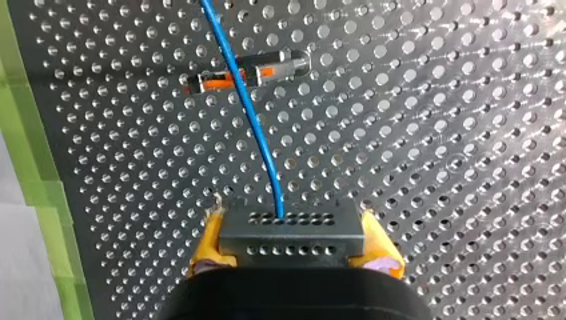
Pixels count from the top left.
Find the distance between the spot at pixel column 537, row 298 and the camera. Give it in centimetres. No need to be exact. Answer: Around 33 centimetres
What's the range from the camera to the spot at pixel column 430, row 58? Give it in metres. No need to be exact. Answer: Around 0.29 metres
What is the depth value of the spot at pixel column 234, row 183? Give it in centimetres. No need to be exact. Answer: Around 36 centimetres
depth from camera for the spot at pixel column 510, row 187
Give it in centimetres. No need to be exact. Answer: Around 31 centimetres
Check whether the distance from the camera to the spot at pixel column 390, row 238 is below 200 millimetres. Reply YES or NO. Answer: NO
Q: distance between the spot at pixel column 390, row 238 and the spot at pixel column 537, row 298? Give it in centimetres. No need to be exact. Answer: Around 13 centimetres
